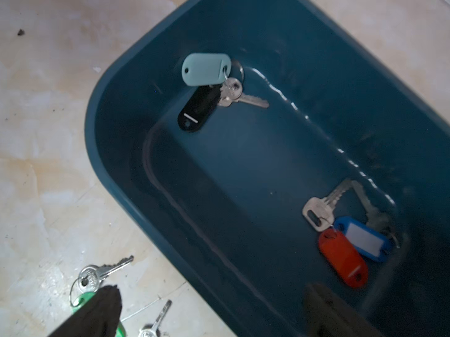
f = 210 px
If the wrist turned the camera away from the red tag @ [343, 257], would it be turning left or right?
Left.
In the horizontal range covered by the pale tag @ [206, 68] and the red tag @ [343, 257], is the pale tag @ [206, 68] at the right or left end?
Left.
Dragging a cursor across the photo from the right edge to the left edge, which would it pass first, the blue tag @ [364, 237] or the pale tag @ [206, 68]?
The blue tag.
Suppose a camera move to centre the blue tag @ [364, 237] is too small. Which side of centre will the blue tag @ [364, 237] still be on, right or left?
Right.
